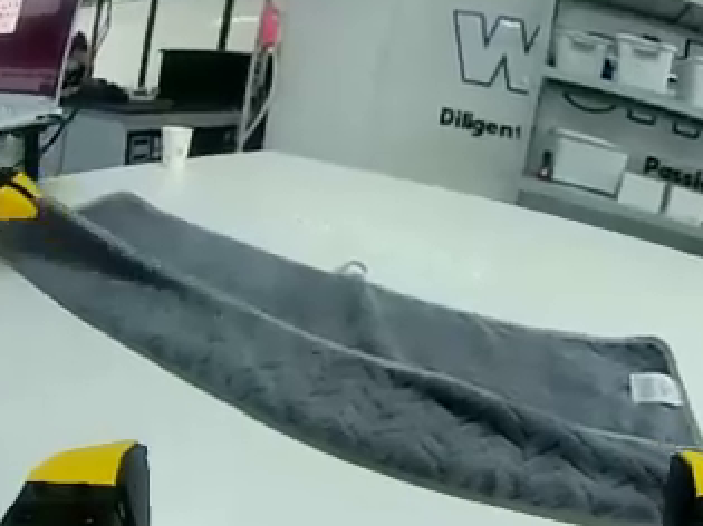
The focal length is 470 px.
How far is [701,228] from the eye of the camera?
76.12 inches

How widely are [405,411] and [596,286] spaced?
18.39 inches

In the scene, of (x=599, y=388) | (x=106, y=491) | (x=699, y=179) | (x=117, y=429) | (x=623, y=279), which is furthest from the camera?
(x=699, y=179)

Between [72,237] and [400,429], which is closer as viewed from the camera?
[400,429]

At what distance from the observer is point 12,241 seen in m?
0.438

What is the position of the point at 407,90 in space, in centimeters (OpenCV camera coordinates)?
(34.2, -109.2, 283.7)

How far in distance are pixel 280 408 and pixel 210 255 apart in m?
0.270

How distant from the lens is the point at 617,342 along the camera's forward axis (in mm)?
407

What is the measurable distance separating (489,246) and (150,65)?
457.0 centimetres

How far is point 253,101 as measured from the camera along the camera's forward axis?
2.927 metres

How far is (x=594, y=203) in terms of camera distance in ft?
6.878

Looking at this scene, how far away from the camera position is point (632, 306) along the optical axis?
0.574 meters

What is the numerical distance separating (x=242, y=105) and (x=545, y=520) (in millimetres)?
3275

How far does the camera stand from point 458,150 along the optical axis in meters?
2.825

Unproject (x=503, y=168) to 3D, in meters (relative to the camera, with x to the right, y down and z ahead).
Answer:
(0.922, -0.577, 2.742)

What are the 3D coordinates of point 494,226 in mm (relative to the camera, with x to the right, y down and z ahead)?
(280, -71, 898)

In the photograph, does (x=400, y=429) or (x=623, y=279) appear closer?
(x=400, y=429)

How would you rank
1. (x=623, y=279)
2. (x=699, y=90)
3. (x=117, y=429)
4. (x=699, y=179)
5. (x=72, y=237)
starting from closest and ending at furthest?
(x=117, y=429) < (x=72, y=237) < (x=623, y=279) < (x=699, y=90) < (x=699, y=179)

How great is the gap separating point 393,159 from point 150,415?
2.858 metres

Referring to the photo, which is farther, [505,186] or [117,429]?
[505,186]

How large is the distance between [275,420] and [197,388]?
6.1 cm

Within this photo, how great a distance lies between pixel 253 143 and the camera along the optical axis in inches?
123.09

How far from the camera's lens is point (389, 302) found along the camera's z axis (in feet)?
1.519
